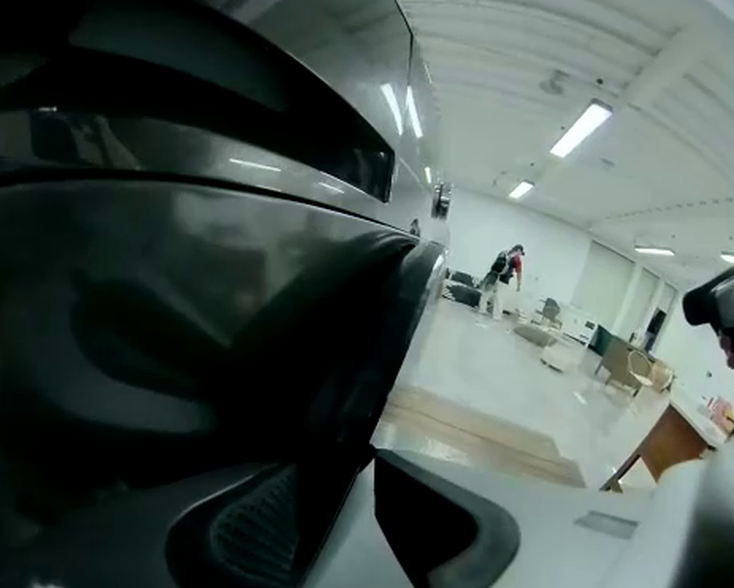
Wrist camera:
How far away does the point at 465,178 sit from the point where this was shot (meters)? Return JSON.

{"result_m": 5.07}

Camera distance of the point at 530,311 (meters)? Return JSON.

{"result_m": 5.09}

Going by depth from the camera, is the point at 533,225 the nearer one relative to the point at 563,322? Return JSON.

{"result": false}

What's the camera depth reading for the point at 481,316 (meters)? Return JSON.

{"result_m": 4.71}

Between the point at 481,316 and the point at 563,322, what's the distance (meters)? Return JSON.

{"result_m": 1.77}

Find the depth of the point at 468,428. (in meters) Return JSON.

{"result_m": 1.22}

